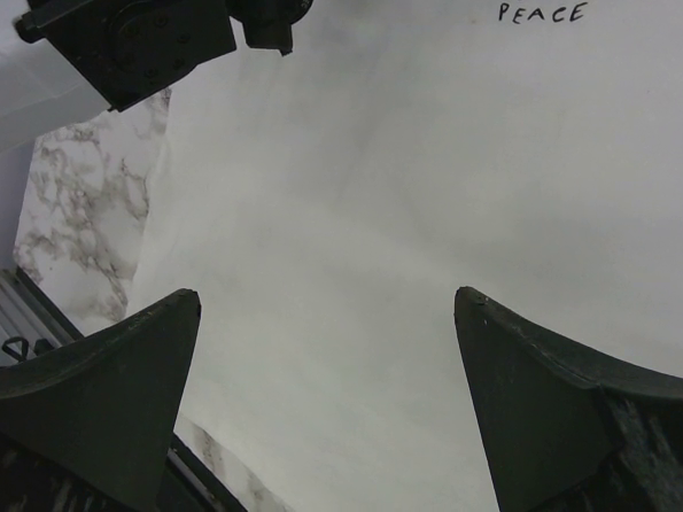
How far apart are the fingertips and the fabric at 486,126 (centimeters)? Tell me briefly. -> About 17.6 centimeters straight-line.
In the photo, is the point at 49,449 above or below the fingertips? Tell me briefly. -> The point at 49,449 appears below the fingertips in the photo.
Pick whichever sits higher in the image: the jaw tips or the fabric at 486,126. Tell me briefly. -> The fabric at 486,126 is higher in the image.
